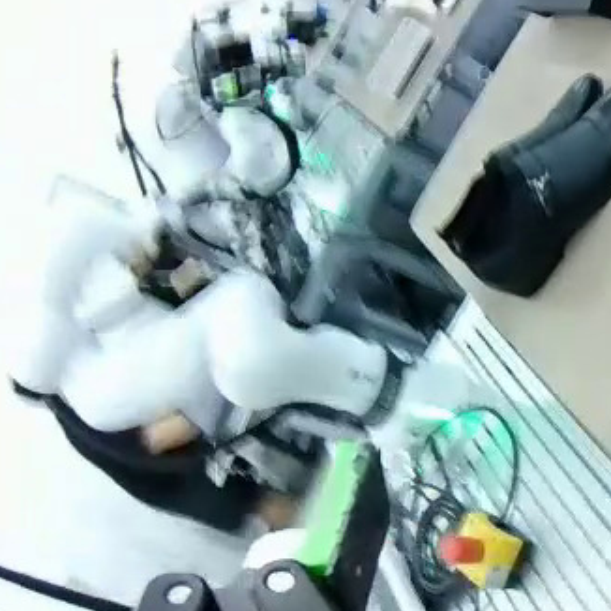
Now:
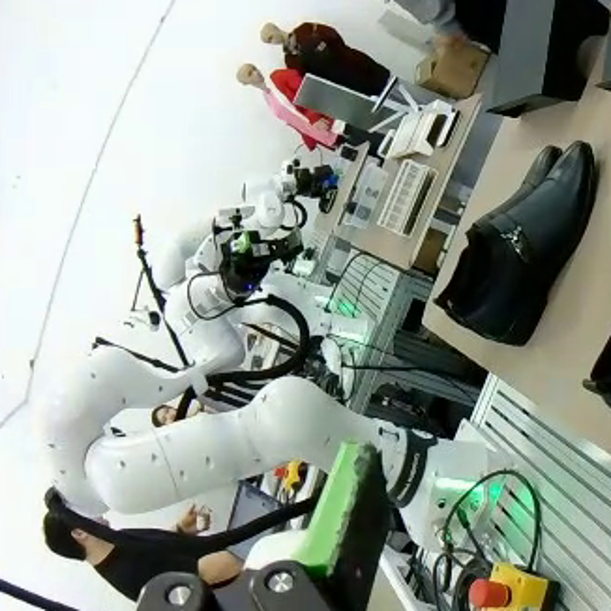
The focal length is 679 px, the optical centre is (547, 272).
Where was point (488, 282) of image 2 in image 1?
[502, 228]
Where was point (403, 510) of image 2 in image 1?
[376, 435]
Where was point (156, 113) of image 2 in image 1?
out of view
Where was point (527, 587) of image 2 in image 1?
[501, 546]
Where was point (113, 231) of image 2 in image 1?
[90, 52]
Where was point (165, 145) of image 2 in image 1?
out of view
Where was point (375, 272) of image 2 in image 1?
[357, 129]
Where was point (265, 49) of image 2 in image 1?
out of view
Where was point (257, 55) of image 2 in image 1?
out of view
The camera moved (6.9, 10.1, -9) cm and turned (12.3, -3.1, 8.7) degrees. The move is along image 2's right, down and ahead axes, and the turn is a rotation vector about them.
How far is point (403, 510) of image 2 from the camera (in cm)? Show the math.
In image 1: (376, 435)
Lens distortion: too large to triangulate
Depth by eye ≈ 103.8 cm
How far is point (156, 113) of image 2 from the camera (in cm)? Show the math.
In image 1: out of view, so can't triangulate
Depth by eye ≈ 413.7 cm
